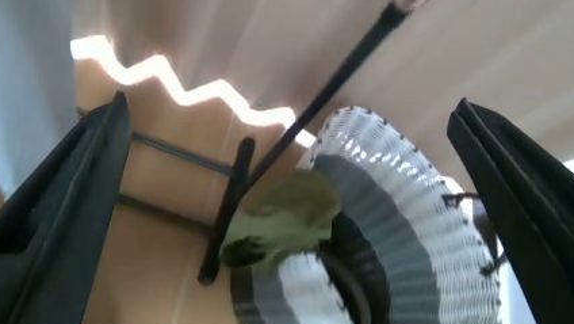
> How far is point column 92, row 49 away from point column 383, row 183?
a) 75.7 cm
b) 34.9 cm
a
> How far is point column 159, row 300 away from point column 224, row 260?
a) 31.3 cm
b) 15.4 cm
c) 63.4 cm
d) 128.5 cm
a
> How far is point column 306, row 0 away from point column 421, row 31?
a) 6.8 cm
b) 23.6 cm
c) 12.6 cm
b
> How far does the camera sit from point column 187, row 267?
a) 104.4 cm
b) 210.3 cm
a
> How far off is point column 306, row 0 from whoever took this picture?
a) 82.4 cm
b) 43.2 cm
a
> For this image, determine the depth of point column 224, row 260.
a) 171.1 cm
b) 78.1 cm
b
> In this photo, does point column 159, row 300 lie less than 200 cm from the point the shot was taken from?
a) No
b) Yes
b
